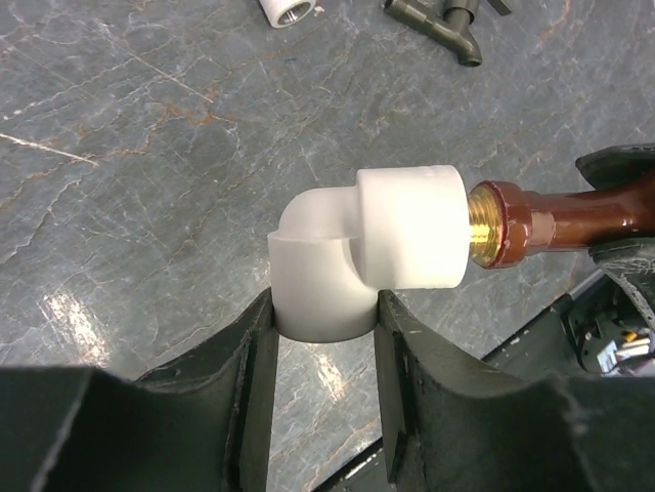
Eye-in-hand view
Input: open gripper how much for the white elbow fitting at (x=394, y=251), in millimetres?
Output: 58 millimetres.
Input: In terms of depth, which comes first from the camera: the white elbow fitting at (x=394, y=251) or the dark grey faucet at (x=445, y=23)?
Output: The white elbow fitting.
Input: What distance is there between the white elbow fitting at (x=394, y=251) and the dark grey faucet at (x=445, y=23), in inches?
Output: 13.0 inches.
